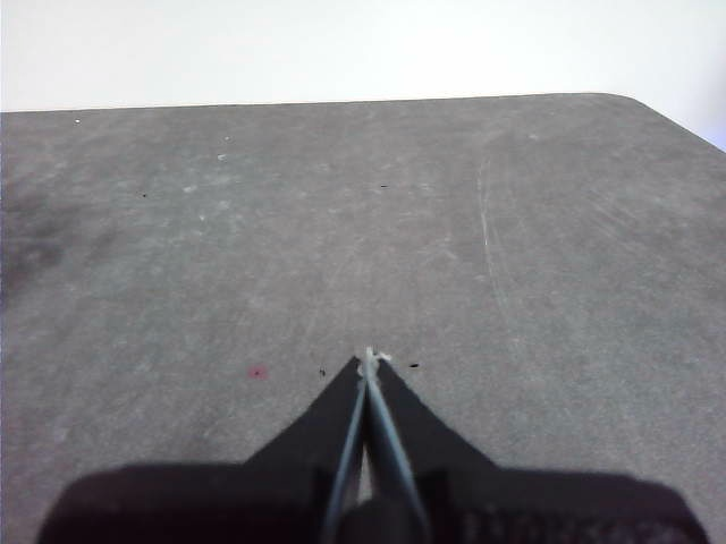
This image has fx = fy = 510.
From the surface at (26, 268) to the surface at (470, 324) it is 33 cm.
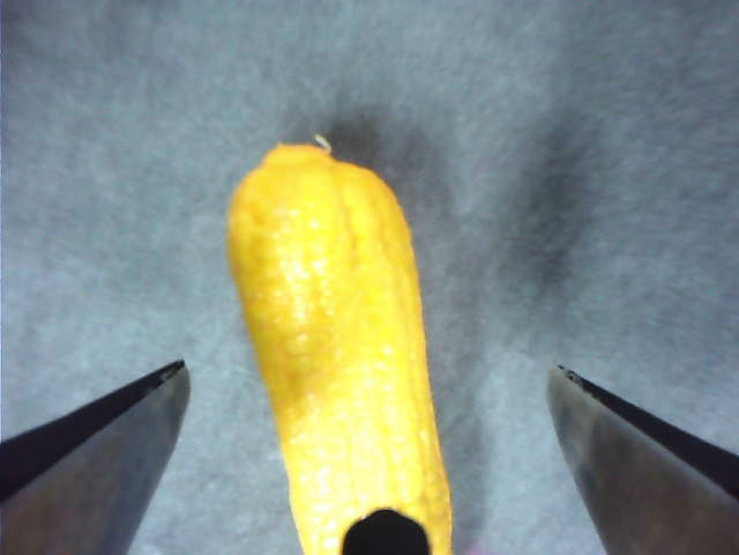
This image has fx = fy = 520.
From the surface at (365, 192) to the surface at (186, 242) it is 7 cm.
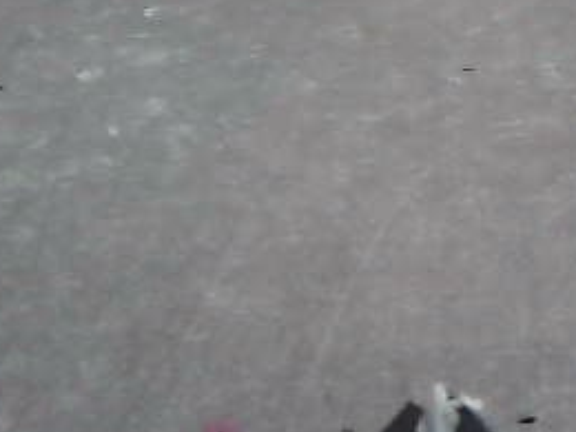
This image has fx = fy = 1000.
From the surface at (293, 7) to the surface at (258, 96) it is 11 cm.
